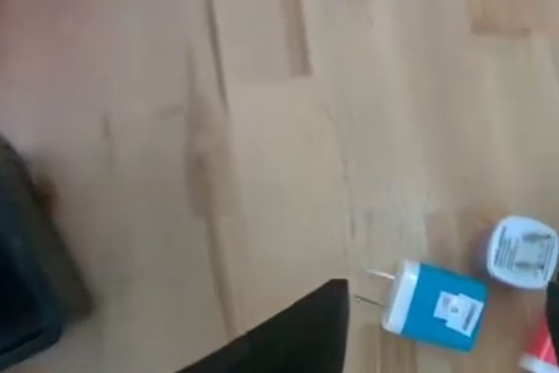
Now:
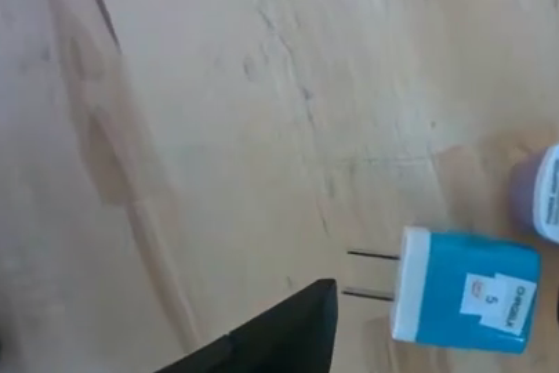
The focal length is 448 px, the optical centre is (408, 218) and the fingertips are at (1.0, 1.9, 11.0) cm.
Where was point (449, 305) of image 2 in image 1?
[426, 311]
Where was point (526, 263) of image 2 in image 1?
[479, 289]
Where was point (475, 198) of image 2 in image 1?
[449, 246]
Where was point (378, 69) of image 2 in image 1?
[396, 154]
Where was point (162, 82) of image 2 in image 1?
[252, 140]
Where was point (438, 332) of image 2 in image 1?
[417, 328]
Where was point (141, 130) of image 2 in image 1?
[231, 170]
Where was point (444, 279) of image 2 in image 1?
[425, 293]
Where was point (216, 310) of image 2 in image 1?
[255, 301]
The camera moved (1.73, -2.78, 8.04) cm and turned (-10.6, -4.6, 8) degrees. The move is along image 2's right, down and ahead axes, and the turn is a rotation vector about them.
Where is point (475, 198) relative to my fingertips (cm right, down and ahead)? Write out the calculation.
Match in image 1: (449, 246)
Lens distortion: small
Corrected for the turn = (449, 246) rotated by (10.6, 4.6, -8) degrees = (484, 154)
Parallax in y = 154 - 198 = -44 px
Pixels from centre = 154 - 218 = -64 px
Depth = (focal length · move down - pixels from centre · move ahead) / parallax = (448 · (-2.78) - (-64) · 8.04) / (-44) = (-1245.44 - (-514.56)) / (-44) = -730.88 / (-44) = 16.6 cm
Right of the camera = (x - centre x) · depth / focal length = (475 - 408) · 16.6 / 448 = 2.5 cm
Down from the camera = (y - centre y) · depth / focal length = (198 - 218) · 16.6 / 448 = -0.7 cm
Offset = (right, down, depth) - fingertips = (2.5, -0.7, 16.6) - (1.0, 1.9, 11.0) = (1.5, -2.6, 5.6) cm
Between the fingers? no
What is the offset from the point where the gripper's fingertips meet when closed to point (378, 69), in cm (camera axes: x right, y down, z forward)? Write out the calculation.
Match in image 1: (396, 154)
Lens distortion: small
Corrected for the turn = (396, 154) rotated by (10.6, 4.6, -8) degrees = (417, 66)
Parallax in x = 417 - 378 = 39 px
Pixels from centre = 417 - 408 = 9 px
Depth = (focal length · move right - pixels from centre · move ahead) / parallax = (448 · 1.73 - 9 · 8.04) / 39 = (775.04 - 72.36) / 39 = 702.68 / 39 = 18.0 cm
Right of the camera = (x - centre x) · depth / focal length = (378 - 408) · 18.0 / 448 = -1.2 cm
Down from the camera = (y - centre y) · depth / focal length = (69 - 218) · 18.0 / 448 = -6.0 cm
Offset = (right, down, depth) - fingertips = (-1.2, -6.0, 18.0) - (1.0, 1.9, 11.0) = (-2.2, -7.9, 7.0) cm
Between the fingers? no
